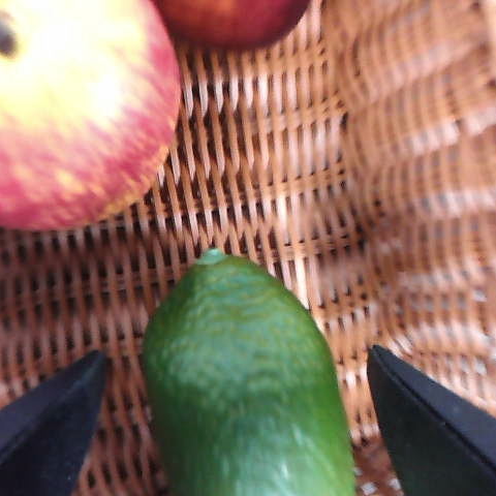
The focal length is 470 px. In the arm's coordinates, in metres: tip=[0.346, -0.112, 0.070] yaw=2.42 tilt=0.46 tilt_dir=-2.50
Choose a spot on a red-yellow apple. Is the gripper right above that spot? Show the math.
Red-yellow apple: at (24, 103)
Going straight down, the gripper lands at: (241, 361)
Error right in the picture ≈ -0.047 m
Error up in the picture ≈ 0.056 m
Picture right, in the arm's axes = (cos(yaw), sin(yaw)) = (cos(2.42), sin(2.42)) = (-0.751, 0.661)
Picture up, in the arm's axes = (-sin(yaw), cos(yaw)) = (-0.661, -0.751)
Move = error right · picture right + error up · picture up = -0.047 · (-0.751, 0.661) + 0.056 · (-0.661, -0.751) = (-0.002, -0.073) m
Target = tip + move = (0.346, -0.112) + (-0.002, -0.073) = (0.344, -0.185) m
Distance to move = √((-0.002)² + (-0.073)²) = 0.073 m
Lined up (within 0.02 m)? 0.073 ≥ 0.02, so no
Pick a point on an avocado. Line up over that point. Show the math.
Avocado: at (245, 398)
Going straight down, the gripper lands at: (241, 361)
Error right in the picture ≈ -0.001 m
Error up in the picture ≈ -0.006 m
Picture right, in the arm's axes = (cos(yaw), sin(yaw)) = (cos(2.42), sin(2.42)) = (-0.751, 0.661)
Picture up, in the arm's axes = (-sin(yaw), cos(yaw)) = (-0.661, -0.751)
Move = error right · picture right + error up · picture up = -0.001 · (-0.751, 0.661) + (-0.006) · (-0.661, -0.751) = (0.005, 0.004) m
Target = tip + move = (0.346, -0.112) + (0.005, 0.004) = (0.351, -0.108) m
Distance to move = √(0.005² + 0.004²) = 0.006 m
Already lined up (within 0.02 m)? 0.006 < 0.02, so yes
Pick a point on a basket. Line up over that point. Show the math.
Basket: at (416, 207)
Going straight down, the gripper lands at: (241, 361)
Error right in the picture ≈ 0.057 m
Error up in the picture ≈ 0.045 m
Picture right, in the arm's axes = (cos(yaw), sin(yaw)) = (cos(2.42), sin(2.42)) = (-0.751, 0.661)
Picture up, in the arm's axes = (-sin(yaw), cos(yaw)) = (-0.661, -0.751)
Move = error right · picture right + error up · picture up = 0.057 · (-0.751, 0.661) + 0.045 · (-0.661, -0.751) = (-0.073, 0.004) m
Target = tip + move = (0.346, -0.112) + (-0.073, 0.004) = (0.273, -0.108) m
Distance to move = √((-0.073)² + 0.004²) = 0.073 m
Already lined up (within 0.02 m)? 0.073 ≥ 0.02, so no
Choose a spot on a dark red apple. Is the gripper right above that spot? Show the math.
Dark red apple: at (230, 16)
Going straight down, the gripper lands at: (241, 361)
Error right in the picture ≈ -0.003 m
Error up in the picture ≈ 0.090 m
Picture right, in the arm's axes = (cos(yaw), sin(yaw)) = (cos(2.42), sin(2.42)) = (-0.751, 0.661)
Picture up, in the arm's axes = (-sin(yaw), cos(yaw)) = (-0.661, -0.751)
Move = error right · picture right + error up · picture up = -0.003 · (-0.751, 0.661) + 0.090 · (-0.661, -0.751) = (-0.057, -0.070) m
Target = tip + move = (0.346, -0.112) + (-0.057, -0.070) = (0.289, -0.182) m
Distance to move = √((-0.057)² + (-0.070)²) = 0.090 m
Lined up (within 0.02 m)? 0.090 ≥ 0.02, so no
